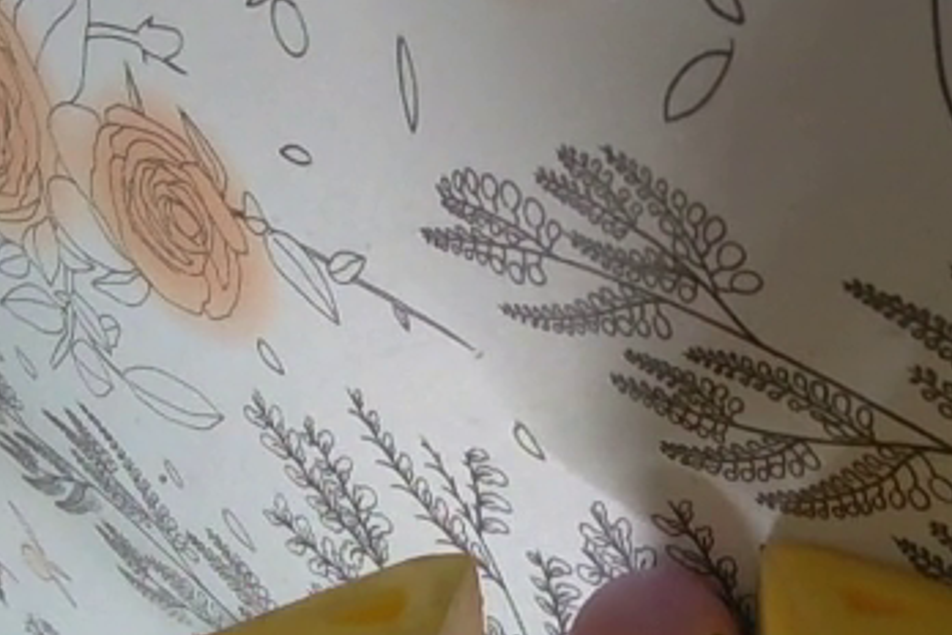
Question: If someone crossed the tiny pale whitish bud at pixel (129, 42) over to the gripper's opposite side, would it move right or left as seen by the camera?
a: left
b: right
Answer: b

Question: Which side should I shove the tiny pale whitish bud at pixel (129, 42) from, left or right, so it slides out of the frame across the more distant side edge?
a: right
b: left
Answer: b

